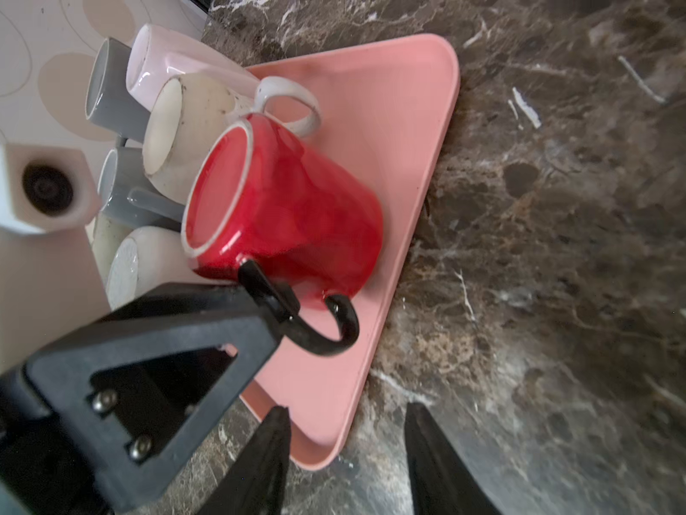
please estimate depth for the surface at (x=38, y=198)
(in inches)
4.5in

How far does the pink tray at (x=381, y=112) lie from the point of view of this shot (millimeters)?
200mm

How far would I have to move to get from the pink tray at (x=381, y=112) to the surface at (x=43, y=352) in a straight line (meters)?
0.205m

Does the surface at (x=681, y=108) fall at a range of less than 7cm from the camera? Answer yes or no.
no

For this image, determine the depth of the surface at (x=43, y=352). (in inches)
3.9in

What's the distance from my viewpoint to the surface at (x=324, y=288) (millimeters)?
162mm

